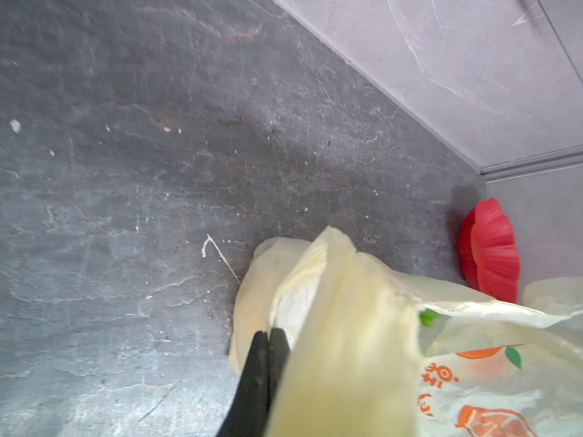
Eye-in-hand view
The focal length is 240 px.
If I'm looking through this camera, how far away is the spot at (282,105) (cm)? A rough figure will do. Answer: The depth is 37 centimetres.
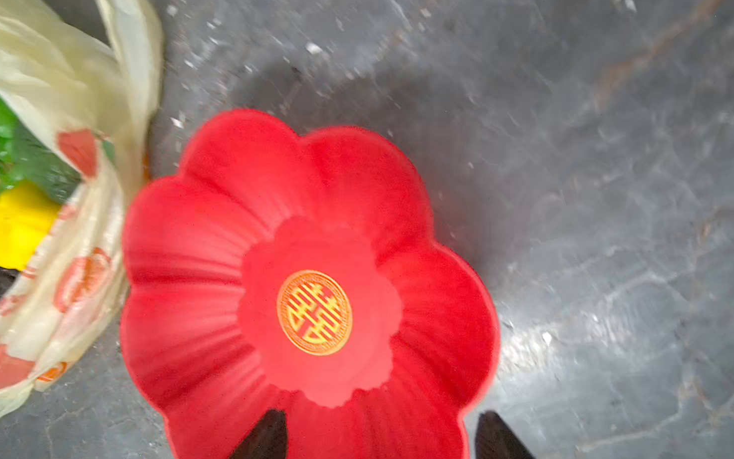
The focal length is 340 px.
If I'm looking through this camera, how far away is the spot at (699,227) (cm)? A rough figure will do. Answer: The depth is 17 centimetres.
